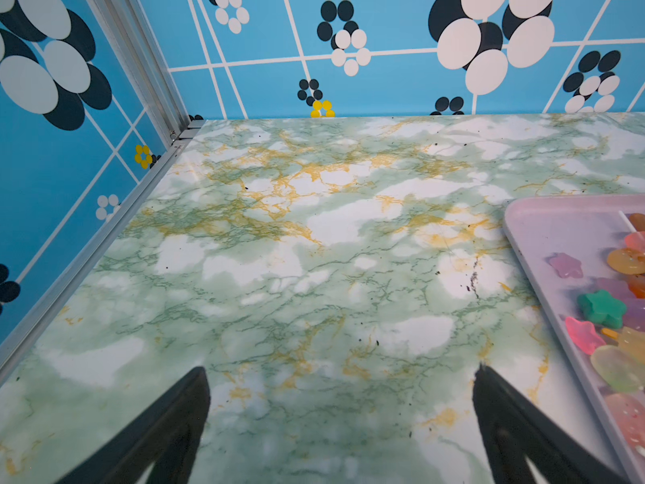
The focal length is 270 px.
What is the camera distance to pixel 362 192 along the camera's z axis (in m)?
0.280

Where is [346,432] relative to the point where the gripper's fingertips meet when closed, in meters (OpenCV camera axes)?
(0.009, 0.053, 0.058)

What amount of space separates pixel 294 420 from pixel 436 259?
150mm

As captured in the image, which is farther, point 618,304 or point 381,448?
point 618,304

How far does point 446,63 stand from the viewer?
358mm

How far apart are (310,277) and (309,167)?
5.70 inches

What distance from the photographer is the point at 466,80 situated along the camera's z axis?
371 mm

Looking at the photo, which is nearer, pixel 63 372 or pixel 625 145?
pixel 63 372

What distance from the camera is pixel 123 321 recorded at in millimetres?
211

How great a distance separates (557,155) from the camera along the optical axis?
0.294 metres

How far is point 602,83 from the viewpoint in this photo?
0.359 metres

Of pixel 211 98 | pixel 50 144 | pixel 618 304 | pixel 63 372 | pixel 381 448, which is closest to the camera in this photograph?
pixel 381 448

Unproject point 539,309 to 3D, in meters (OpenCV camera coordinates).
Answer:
(0.156, 0.045, 0.189)

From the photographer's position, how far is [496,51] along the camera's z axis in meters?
0.345

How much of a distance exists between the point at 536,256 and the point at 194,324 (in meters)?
0.270

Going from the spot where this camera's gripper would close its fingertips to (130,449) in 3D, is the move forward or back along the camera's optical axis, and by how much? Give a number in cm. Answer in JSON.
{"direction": "back", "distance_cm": 2.4}

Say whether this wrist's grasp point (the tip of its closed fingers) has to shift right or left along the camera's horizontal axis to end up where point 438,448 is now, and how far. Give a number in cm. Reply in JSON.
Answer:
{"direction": "right", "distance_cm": 5.7}

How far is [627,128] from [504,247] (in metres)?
0.287

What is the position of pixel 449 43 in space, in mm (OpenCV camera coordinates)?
(170, -249, 342)

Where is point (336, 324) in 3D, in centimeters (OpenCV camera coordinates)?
(1.1, 5.4, 19.5)

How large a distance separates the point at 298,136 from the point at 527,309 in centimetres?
30.7

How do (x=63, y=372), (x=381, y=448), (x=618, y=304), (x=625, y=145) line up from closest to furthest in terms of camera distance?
(x=381, y=448), (x=618, y=304), (x=63, y=372), (x=625, y=145)

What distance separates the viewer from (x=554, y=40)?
330mm

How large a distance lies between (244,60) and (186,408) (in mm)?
409

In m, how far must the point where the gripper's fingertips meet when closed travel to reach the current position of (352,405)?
0.081

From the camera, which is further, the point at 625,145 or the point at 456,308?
the point at 625,145

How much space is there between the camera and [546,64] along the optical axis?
35.0cm
